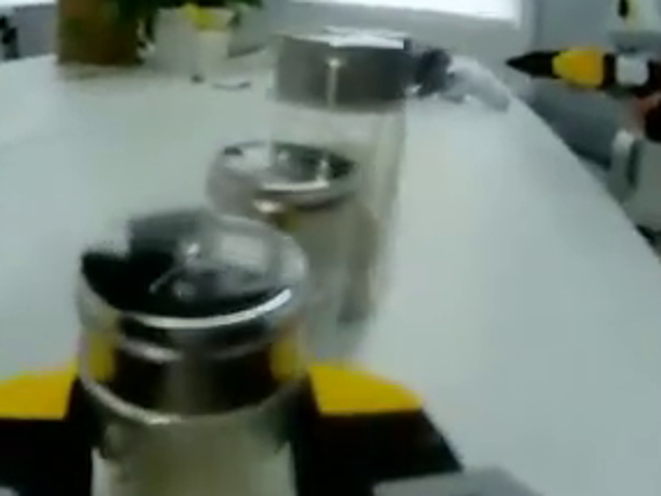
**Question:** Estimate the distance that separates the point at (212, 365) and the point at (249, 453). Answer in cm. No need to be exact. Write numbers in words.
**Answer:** Three centimetres.

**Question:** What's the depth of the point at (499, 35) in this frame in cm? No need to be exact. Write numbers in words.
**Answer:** Two hundred thirteen centimetres.

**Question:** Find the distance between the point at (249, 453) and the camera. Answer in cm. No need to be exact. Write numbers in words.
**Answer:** Nine centimetres.

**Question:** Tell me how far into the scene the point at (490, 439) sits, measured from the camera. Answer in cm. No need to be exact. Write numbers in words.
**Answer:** Seventeen centimetres.

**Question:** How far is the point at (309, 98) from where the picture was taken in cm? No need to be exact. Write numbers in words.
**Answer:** Eighteen centimetres.

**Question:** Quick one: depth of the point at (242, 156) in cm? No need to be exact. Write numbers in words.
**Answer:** Fourteen centimetres.

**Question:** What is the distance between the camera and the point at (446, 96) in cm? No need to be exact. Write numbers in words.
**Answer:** Eighty-three centimetres.

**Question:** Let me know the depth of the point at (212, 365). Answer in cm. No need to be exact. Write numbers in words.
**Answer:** Eight centimetres.

